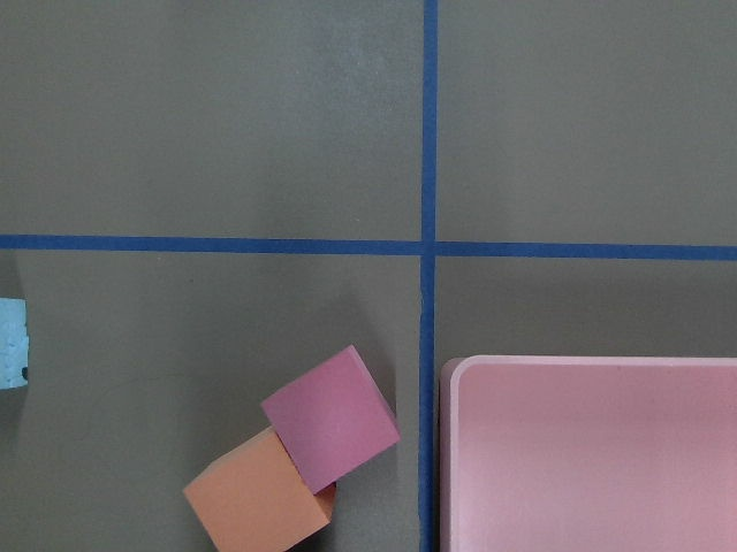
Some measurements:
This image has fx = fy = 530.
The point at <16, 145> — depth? 38.6 cm
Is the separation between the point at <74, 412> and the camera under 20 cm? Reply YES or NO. NO
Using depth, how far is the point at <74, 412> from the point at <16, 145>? 19.8 cm
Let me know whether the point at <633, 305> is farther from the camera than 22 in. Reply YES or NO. NO
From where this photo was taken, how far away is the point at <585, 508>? 36.5 cm
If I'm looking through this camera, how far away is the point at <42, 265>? 37.9 cm
